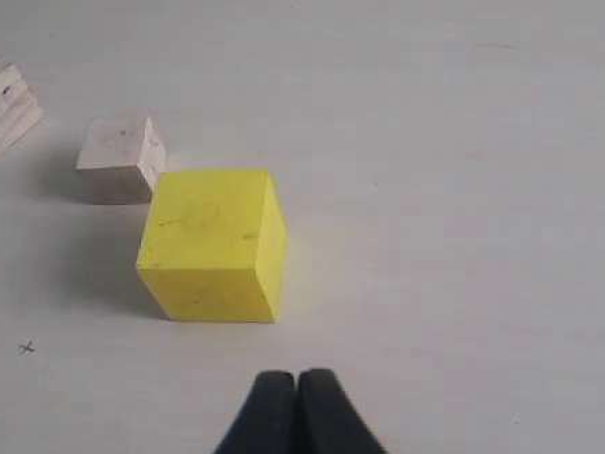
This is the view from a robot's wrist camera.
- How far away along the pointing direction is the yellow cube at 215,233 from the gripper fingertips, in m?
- 0.211 m
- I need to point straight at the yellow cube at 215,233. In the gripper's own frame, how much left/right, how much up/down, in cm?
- left by 3.5 cm, down by 4.2 cm
